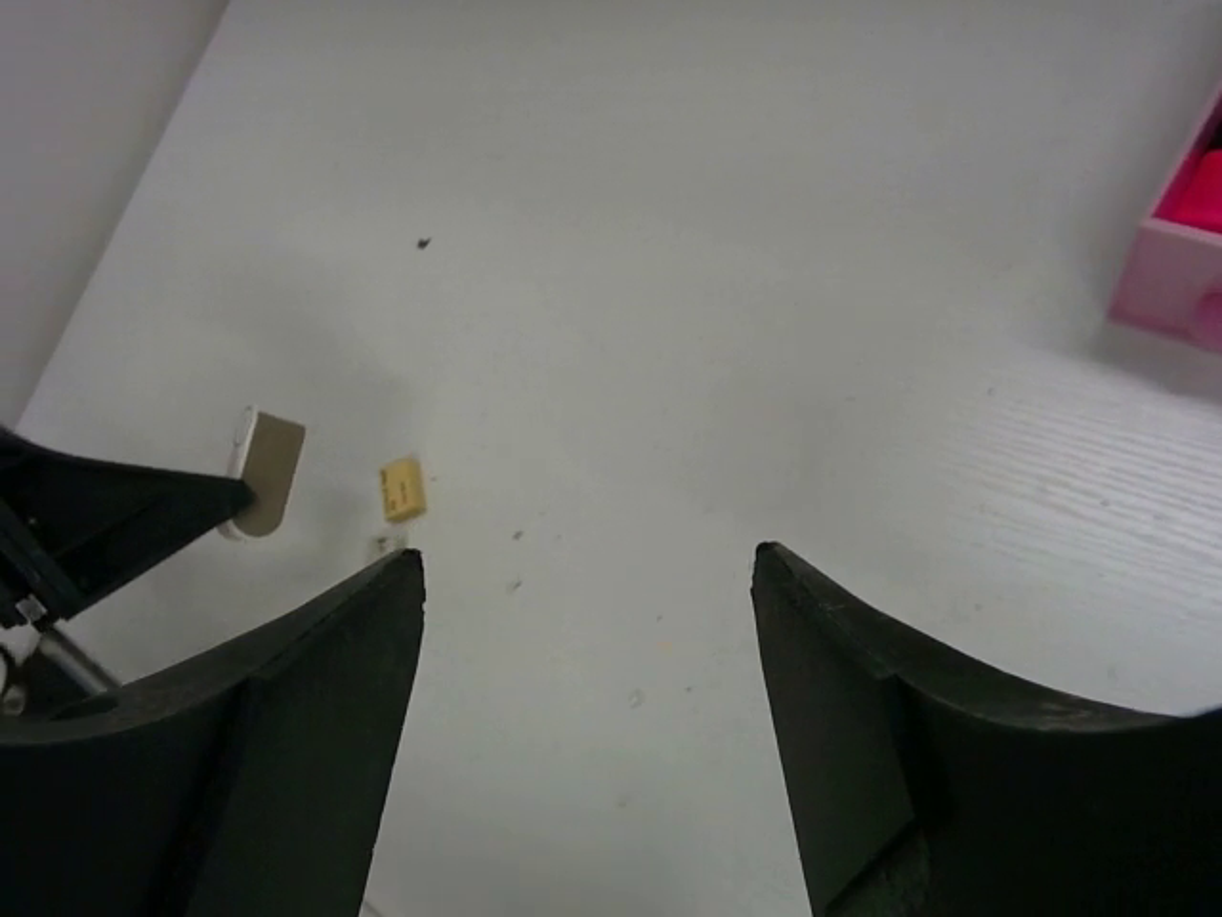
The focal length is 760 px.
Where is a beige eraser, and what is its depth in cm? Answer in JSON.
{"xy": [401, 490], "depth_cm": 43.3}
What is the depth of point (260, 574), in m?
0.48
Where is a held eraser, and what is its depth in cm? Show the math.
Position in the image: (268, 470)
Edges: (248, 537), (278, 416)
Size in pixels = √((278 − 248)² + (537 − 416)²) = 125 px
Real size ≈ 5.8 cm
Distance = focal length × real size ÷ size in pixels = 760 × 5.8 ÷ 125 = 35.3 cm
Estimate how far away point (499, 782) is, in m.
0.37
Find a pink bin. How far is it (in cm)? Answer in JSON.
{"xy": [1188, 249], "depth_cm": 24.6}
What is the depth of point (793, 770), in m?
0.12
